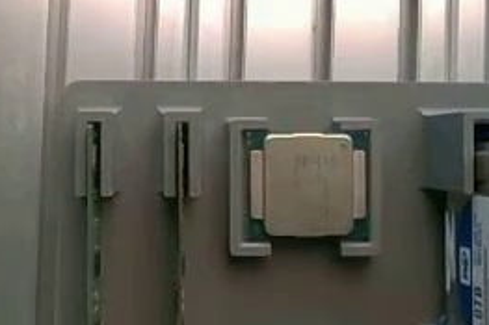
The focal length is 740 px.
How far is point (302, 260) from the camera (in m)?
0.320
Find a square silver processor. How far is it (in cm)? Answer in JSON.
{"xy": [309, 168], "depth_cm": 30.8}
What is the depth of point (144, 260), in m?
0.318
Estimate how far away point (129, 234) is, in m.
0.319
